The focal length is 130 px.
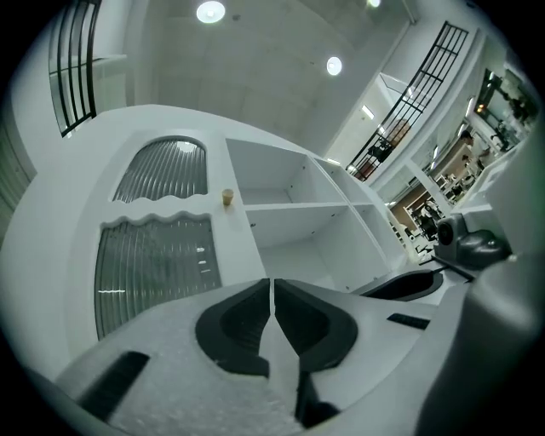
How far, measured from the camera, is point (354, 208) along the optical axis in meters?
0.433

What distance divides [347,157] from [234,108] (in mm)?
4563

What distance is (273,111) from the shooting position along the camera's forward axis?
334.1cm

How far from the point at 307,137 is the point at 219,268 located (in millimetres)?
5358

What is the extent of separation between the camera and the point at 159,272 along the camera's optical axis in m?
0.122

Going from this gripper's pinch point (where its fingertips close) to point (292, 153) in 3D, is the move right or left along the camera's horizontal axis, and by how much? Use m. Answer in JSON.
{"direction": "right", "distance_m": 0.081}

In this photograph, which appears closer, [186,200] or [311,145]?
[186,200]

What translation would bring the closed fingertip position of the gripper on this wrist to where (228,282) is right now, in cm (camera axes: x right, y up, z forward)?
(-6.3, -2.9, 3.6)

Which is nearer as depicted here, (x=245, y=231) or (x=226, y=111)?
(x=245, y=231)

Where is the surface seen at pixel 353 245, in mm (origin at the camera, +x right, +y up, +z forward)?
(292, -106, 413)

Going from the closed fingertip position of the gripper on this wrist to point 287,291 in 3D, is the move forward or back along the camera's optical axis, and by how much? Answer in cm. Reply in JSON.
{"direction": "back", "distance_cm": 2.5}

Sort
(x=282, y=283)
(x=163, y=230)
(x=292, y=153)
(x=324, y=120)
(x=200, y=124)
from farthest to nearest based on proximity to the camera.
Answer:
(x=324, y=120) > (x=200, y=124) > (x=292, y=153) > (x=163, y=230) > (x=282, y=283)

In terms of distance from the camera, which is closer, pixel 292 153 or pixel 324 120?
pixel 292 153

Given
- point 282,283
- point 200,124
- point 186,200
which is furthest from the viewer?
point 200,124

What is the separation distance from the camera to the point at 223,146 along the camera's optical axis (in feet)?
1.049

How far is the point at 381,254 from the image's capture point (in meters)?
0.334

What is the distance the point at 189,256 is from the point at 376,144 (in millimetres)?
5185

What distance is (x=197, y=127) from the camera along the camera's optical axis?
92.2cm

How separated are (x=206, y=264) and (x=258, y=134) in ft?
4.721

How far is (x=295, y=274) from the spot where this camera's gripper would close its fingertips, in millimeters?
378

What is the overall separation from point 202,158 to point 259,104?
4206 mm

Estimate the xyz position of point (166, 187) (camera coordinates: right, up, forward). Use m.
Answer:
(-0.191, 0.051, 0.190)

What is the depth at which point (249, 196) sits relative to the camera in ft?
1.962

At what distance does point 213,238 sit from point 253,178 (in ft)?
1.516

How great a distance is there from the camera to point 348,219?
42.5 cm

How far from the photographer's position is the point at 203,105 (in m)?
2.623

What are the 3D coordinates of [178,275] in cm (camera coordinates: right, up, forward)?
(-11.8, -7.4, 13.1)
